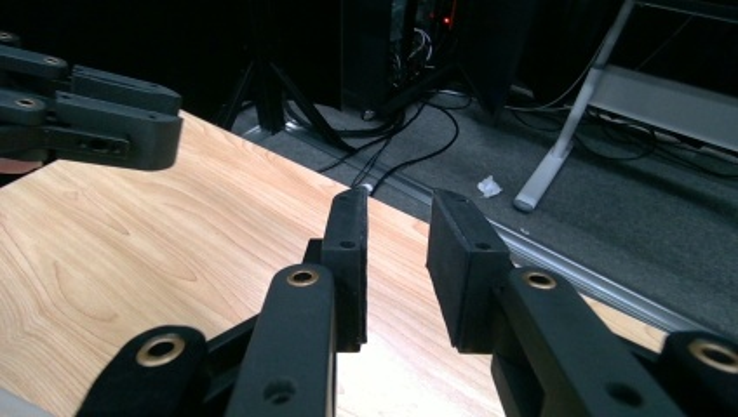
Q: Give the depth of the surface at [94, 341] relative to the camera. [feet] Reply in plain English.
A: Depth: 1 foot.
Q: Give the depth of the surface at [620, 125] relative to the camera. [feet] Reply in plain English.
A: Depth: 6 feet.
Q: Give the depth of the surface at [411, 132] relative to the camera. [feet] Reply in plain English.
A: Depth: 5 feet.
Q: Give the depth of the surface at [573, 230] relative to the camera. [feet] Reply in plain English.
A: Depth: 4 feet.
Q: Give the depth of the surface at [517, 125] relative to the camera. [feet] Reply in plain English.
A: Depth: 6 feet.
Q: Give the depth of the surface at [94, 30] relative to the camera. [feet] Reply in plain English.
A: Depth: 3 feet.
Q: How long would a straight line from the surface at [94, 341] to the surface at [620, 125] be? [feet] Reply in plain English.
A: I get 7 feet.
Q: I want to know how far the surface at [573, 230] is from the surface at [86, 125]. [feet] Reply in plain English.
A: Looks like 4 feet.
